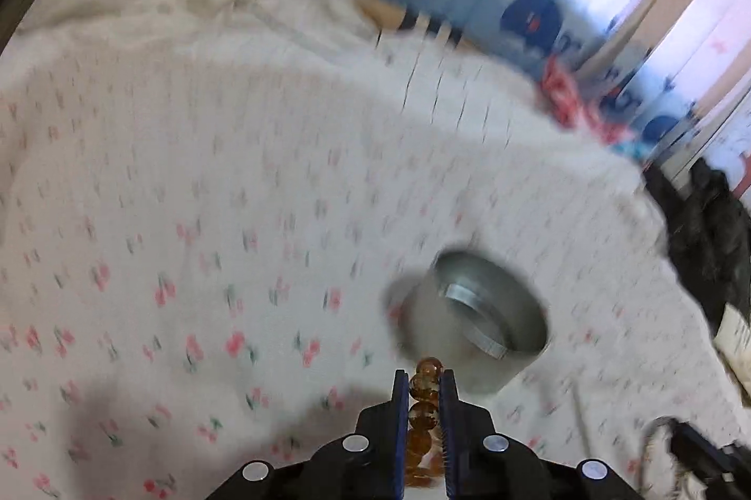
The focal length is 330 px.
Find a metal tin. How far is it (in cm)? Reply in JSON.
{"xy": [484, 315], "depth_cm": 25.9}
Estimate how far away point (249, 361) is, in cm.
15.2
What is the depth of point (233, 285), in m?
0.169
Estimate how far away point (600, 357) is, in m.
0.288
